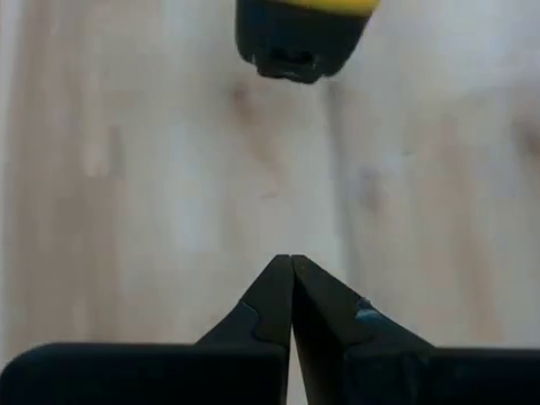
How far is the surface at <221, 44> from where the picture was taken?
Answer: 209 millimetres.
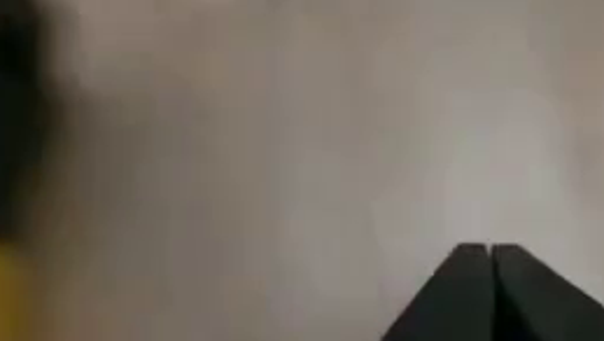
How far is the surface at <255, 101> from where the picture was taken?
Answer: 138 millimetres.
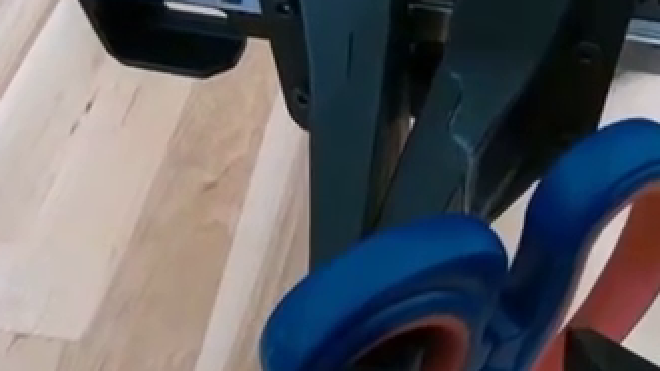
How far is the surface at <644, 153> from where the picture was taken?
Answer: 92 millimetres.
